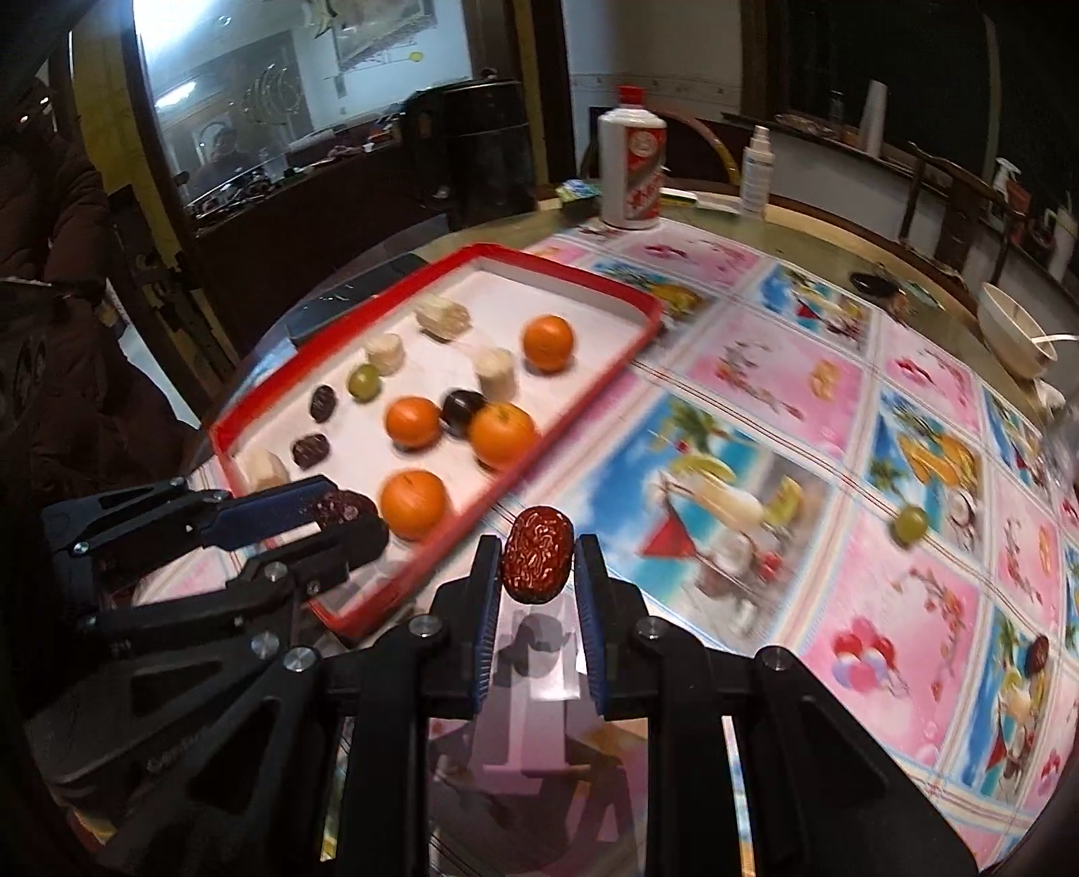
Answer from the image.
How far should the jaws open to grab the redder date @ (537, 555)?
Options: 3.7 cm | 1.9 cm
1.9 cm
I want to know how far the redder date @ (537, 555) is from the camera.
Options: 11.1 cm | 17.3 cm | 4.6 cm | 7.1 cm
11.1 cm
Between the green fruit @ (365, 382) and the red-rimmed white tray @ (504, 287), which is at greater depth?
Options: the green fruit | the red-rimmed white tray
the red-rimmed white tray
